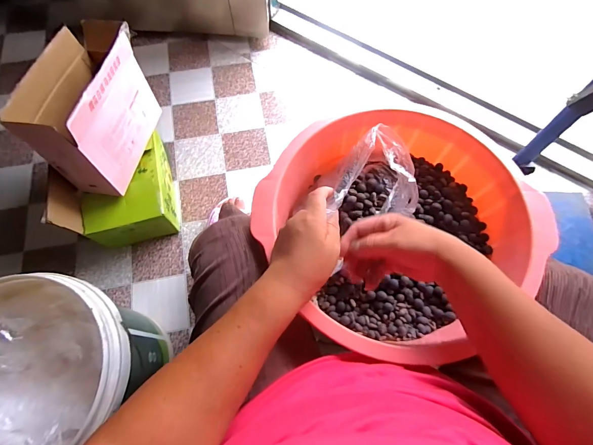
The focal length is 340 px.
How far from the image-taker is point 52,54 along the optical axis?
2.268 feet

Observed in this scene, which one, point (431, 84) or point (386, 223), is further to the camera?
point (431, 84)

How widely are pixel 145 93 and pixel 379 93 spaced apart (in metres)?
0.685

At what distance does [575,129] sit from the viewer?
56.74 inches

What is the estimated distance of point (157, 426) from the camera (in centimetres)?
27.0

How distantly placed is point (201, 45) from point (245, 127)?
377 mm

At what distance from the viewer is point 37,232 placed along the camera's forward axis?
34.99 inches

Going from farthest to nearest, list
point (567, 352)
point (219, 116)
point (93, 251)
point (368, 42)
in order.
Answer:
point (368, 42)
point (219, 116)
point (93, 251)
point (567, 352)

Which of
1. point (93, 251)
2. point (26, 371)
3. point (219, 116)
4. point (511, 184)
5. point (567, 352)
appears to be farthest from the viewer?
point (219, 116)

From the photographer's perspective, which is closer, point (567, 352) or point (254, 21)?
point (567, 352)

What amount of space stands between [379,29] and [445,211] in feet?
3.011

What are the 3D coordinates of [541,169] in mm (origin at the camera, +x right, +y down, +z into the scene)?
(718, -155, 986)

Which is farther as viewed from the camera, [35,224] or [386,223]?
[35,224]

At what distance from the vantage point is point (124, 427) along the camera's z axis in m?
0.266

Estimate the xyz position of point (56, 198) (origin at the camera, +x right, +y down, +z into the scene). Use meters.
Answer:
(-0.512, -0.051, 0.718)

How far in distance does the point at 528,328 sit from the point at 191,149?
938 mm

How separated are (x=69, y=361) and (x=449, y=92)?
1183 millimetres

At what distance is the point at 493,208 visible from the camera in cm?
50.4

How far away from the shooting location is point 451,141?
0.521m

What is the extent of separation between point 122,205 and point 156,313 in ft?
0.898

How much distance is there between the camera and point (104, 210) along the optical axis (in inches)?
31.48

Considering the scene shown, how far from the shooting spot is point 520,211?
1.471ft

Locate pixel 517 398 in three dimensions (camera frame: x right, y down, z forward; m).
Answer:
(0.199, 0.159, 0.304)
